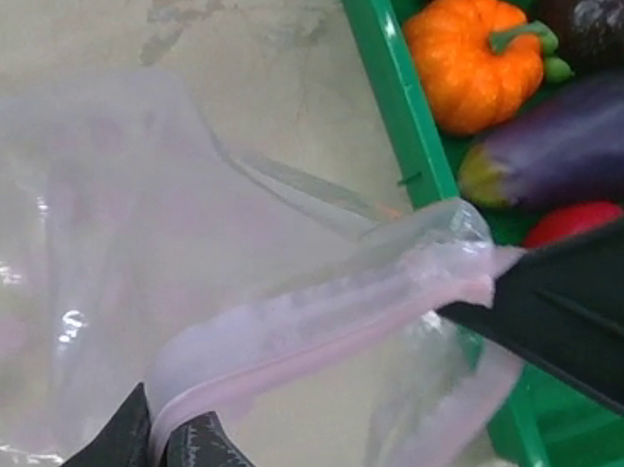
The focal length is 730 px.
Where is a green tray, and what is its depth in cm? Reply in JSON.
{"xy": [579, 450], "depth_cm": 39.5}
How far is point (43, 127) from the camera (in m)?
0.415
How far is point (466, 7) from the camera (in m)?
0.406
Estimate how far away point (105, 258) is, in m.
0.386
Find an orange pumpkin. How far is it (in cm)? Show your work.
Position in the image: (484, 59)
Endpoints: (420, 82), (545, 27)
Size in pixels = sqrt((545 - 420)**2 + (82 - 27)**2) = 137 px
True size ~ 7.4 cm
Depth = focal length * true size / size in pixels = 730 * 7.4 / 137 = 39.4 cm
